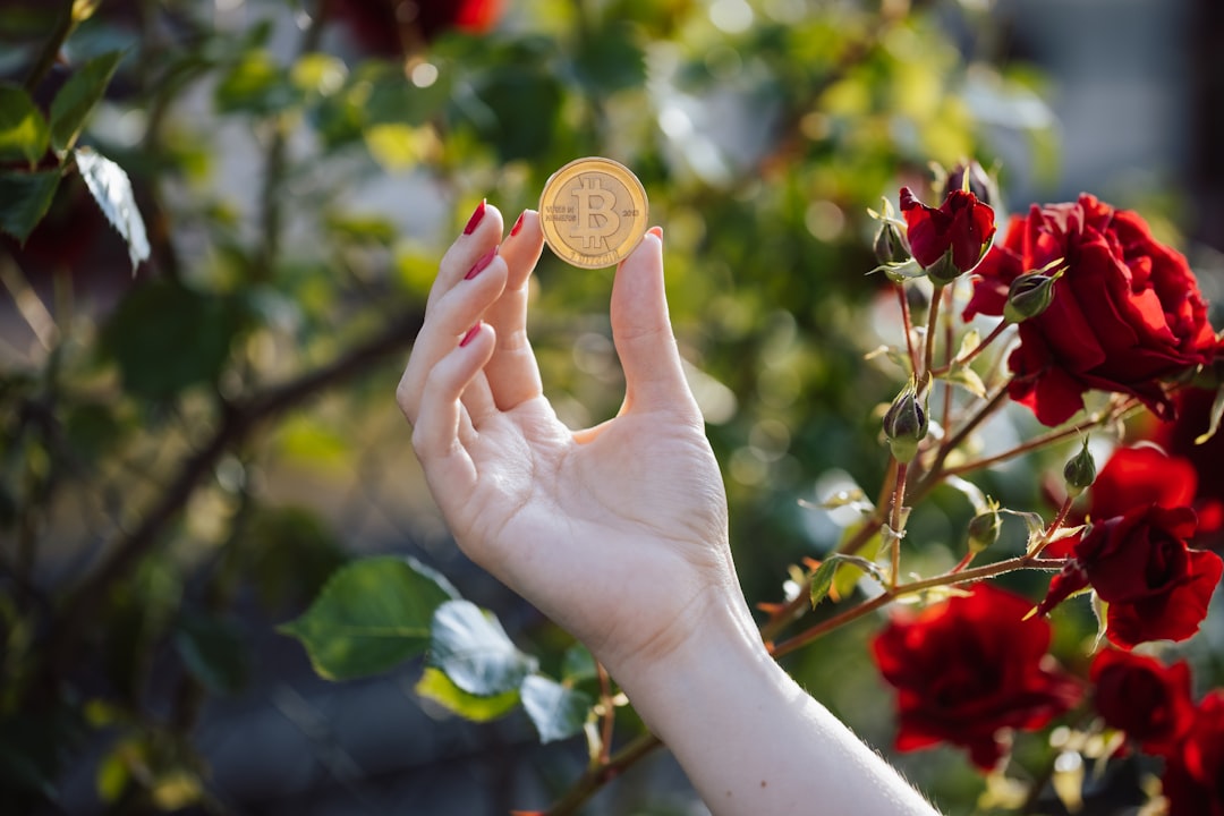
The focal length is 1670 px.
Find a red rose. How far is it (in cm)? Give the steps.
Pixel: (1097, 307)
Opposite edges: (1004, 241), (1182, 371)
Size in the image = √((1182 − 1004)² + (371 − 241)²) = 220 px
Actual size ≈ 7.6 cm
Depth = focal length × actual size / size in the image = 1670 × 7.6 / 220 = 57.7 cm
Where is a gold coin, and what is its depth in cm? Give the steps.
Pixel: (593, 212)
Opposite edges: (578, 265), (609, 159)
Size in the image = √((609 − 578)² + (265 − 159)²) = 110 px
Actual size ≈ 4.2 cm
Depth = focal length × actual size / size in the image = 1670 × 4.2 / 110 = 63.8 cm
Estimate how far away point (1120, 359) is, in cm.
57.4
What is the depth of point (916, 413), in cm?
55.9
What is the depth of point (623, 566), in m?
0.588
